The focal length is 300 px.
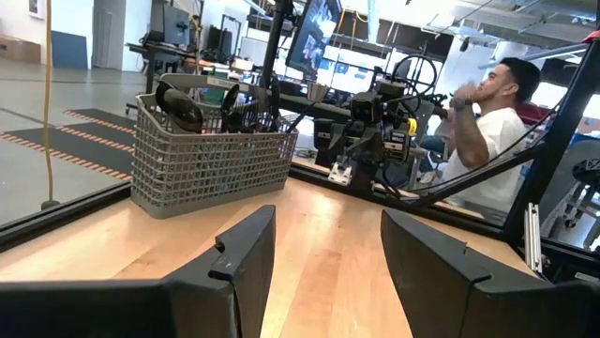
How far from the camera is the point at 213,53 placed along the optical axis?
4547 mm

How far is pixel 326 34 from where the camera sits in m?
1.578

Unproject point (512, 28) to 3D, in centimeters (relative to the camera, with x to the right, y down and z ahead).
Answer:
(310.5, -212.0, 444.8)

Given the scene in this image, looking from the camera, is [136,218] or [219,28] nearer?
[136,218]

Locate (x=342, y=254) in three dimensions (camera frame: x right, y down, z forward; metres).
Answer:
(0.063, 0.130, 0.476)

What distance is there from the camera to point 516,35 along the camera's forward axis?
14.948 feet

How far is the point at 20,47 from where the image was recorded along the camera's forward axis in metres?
4.456

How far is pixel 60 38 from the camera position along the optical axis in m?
4.648

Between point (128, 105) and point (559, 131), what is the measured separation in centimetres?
441.7

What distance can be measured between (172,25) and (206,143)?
3932 mm

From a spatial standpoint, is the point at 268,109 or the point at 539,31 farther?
the point at 539,31

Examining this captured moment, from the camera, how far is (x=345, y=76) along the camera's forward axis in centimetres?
442.9

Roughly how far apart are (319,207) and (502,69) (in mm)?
958

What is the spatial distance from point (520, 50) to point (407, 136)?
18.265 feet

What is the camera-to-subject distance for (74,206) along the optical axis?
1.288 ft

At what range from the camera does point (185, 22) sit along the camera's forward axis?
3801mm

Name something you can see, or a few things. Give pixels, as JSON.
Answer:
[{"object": "seated person", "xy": [487, 127]}]

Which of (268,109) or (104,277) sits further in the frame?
(268,109)
